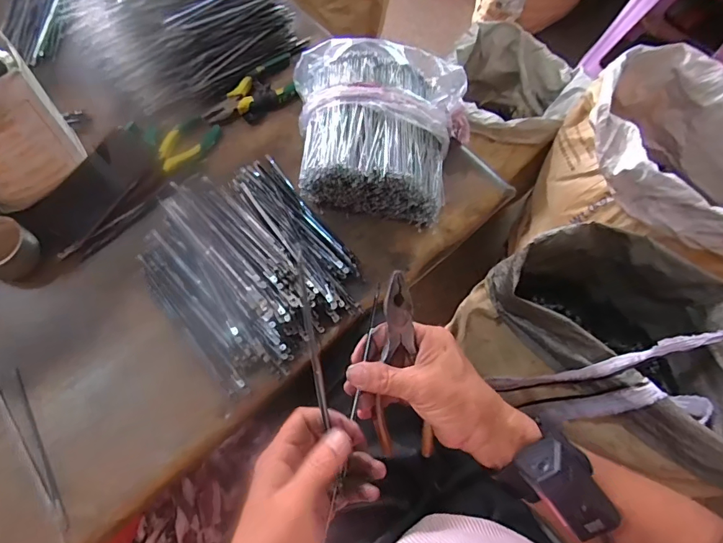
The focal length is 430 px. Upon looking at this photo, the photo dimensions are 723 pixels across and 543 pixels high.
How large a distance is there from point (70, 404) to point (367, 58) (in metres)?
0.510

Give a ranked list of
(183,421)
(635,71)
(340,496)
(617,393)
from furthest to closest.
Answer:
(635,71) > (617,393) > (183,421) > (340,496)

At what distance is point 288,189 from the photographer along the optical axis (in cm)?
53.0

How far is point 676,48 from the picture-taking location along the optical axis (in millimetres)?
788

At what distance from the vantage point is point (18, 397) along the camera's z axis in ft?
1.349

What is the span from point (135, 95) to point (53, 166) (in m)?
0.149

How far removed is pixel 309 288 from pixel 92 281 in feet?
0.852

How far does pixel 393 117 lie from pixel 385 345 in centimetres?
27.7

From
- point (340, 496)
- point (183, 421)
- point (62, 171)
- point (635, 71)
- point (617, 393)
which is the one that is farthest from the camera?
point (635, 71)

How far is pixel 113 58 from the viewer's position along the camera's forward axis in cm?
56.1

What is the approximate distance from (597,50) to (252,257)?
1536 millimetres

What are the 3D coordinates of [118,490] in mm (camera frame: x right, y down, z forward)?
(-239, 214, 398)

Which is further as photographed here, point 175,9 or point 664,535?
point 175,9

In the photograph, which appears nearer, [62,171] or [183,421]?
[183,421]

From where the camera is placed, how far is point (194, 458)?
1.374 ft

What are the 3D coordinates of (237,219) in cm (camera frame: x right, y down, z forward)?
(-14.3, -6.0, 47.8)

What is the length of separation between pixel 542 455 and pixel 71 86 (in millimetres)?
714

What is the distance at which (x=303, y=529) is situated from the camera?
25.8cm

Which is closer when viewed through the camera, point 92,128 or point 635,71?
point 92,128

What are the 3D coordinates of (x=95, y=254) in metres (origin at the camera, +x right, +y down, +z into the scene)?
(-0.318, -0.020, 0.482)

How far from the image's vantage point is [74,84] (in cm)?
57.5

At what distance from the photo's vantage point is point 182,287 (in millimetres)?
467

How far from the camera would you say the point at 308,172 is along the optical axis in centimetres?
47.4
